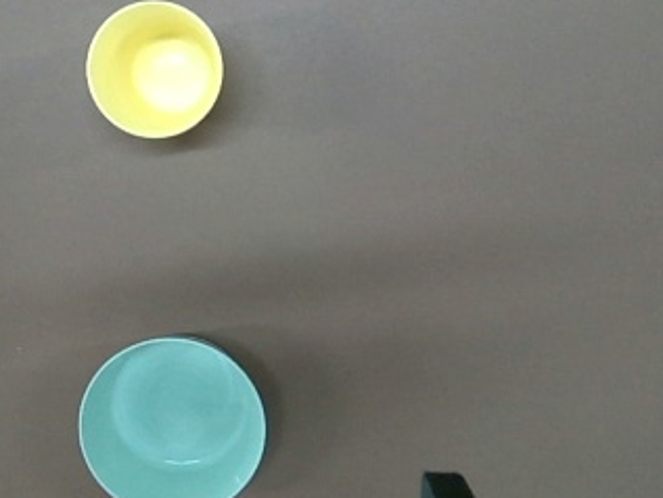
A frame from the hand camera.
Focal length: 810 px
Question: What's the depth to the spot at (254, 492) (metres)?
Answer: Close to 0.577 m.

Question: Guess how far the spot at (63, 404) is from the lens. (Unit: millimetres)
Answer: Maybe 556 mm.

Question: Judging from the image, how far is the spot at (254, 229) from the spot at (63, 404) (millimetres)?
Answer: It comes to 181 mm.

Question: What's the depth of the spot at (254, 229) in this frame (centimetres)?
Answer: 54.3 cm.

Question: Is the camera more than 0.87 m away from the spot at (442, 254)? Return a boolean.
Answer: False

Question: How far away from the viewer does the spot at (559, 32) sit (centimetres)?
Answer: Roughly 53.4 cm from the viewpoint.

